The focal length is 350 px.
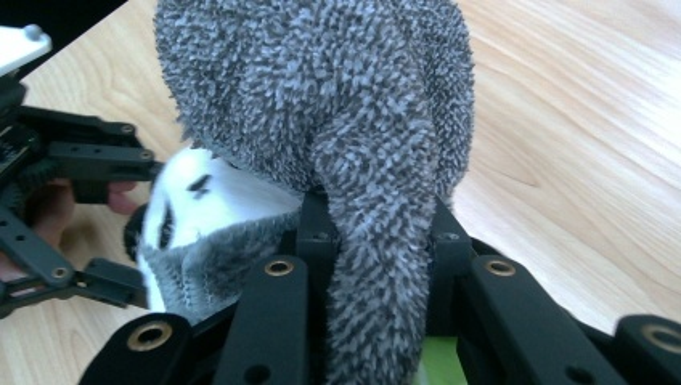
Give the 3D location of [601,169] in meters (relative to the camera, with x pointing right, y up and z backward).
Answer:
(0.158, 0.014, -0.209)

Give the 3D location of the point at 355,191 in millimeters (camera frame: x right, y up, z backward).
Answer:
(4, 0, -77)

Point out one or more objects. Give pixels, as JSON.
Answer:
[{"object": "grey cloth", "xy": [338, 105]}]

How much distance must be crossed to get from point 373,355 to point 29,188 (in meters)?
0.194

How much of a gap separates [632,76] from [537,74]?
5.7 centimetres

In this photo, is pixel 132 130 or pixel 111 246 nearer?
pixel 132 130

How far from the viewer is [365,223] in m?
0.074

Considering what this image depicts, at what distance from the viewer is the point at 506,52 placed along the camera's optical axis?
0.827ft

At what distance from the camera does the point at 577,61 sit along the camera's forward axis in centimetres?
23.9

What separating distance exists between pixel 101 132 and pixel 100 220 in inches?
3.86

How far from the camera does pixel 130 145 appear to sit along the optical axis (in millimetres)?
209

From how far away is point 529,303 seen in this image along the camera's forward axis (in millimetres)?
60

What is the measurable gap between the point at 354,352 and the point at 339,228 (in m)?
0.025

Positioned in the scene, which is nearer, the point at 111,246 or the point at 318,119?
the point at 318,119

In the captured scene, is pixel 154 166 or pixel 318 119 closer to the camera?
pixel 318 119

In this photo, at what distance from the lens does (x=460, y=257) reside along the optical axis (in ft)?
0.244

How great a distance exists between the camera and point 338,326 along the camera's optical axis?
0.234 feet

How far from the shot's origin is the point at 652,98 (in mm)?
220
